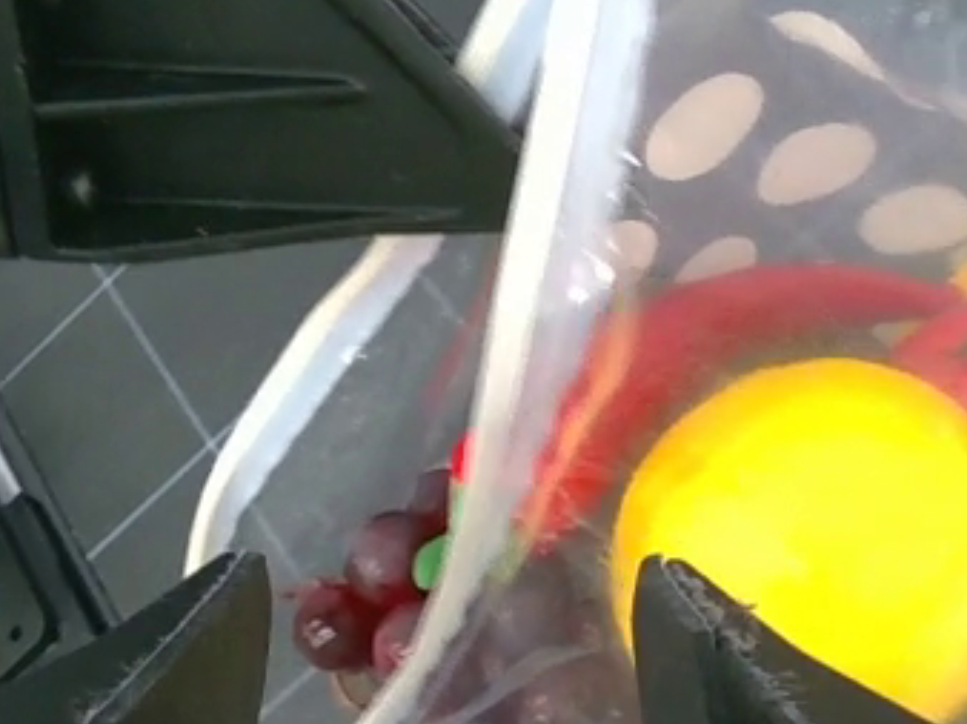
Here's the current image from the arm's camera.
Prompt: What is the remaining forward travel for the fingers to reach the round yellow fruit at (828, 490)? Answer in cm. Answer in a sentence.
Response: Counting only the direction the gripper points, the round yellow fruit at (828, 490) is ahead of the jaw tips by 3.8 cm.

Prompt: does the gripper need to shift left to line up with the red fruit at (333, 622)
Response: yep

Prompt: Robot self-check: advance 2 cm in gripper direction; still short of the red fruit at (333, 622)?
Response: yep

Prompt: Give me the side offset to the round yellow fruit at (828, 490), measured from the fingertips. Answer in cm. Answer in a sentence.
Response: The TCP must translate sideways to align with the round yellow fruit at (828, 490), by 6.6 cm right.

